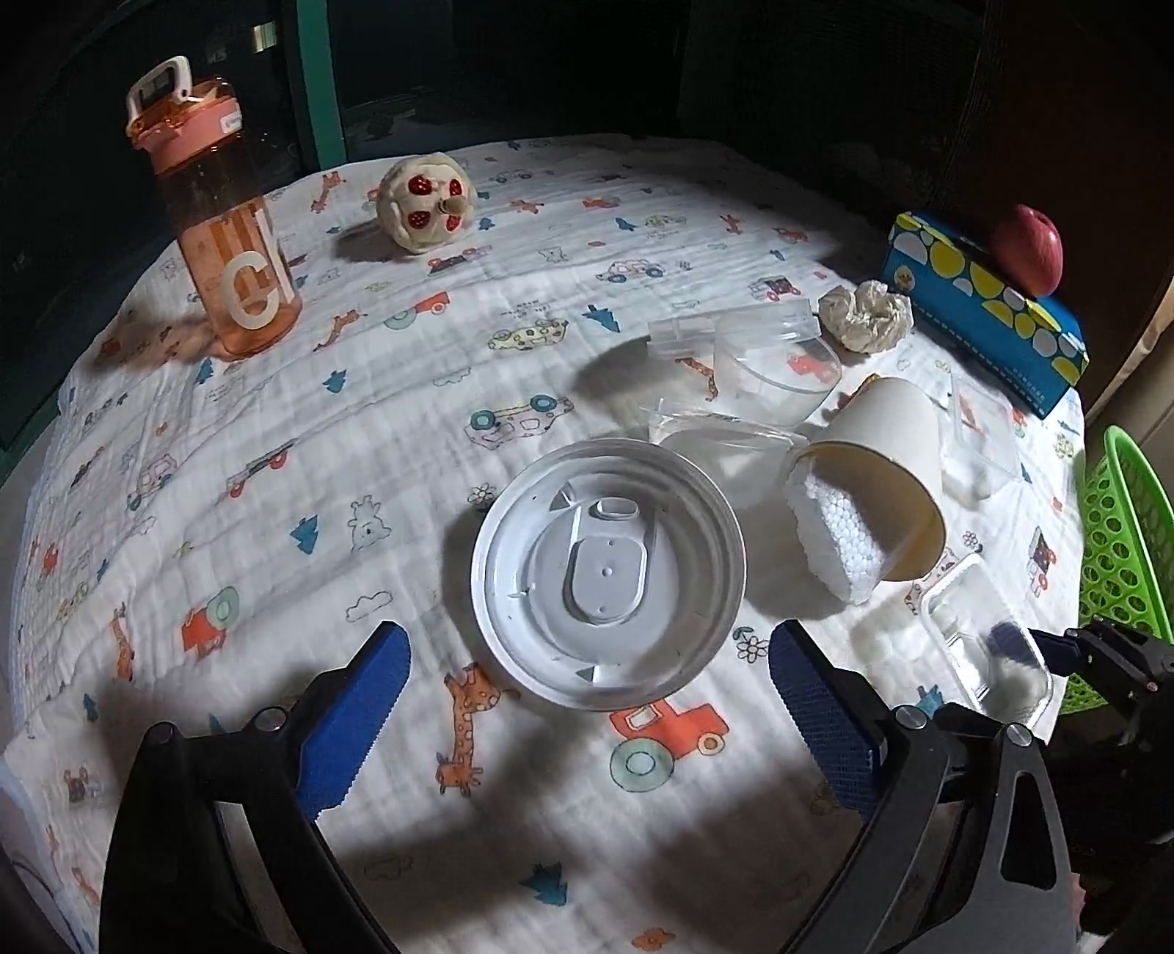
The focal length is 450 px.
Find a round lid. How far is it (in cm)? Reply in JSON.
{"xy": [609, 561], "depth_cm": 16.4}
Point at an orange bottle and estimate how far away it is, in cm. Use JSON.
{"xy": [242, 236], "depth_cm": 19.2}
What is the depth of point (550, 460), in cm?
17.1
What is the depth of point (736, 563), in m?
0.149
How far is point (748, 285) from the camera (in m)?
0.312
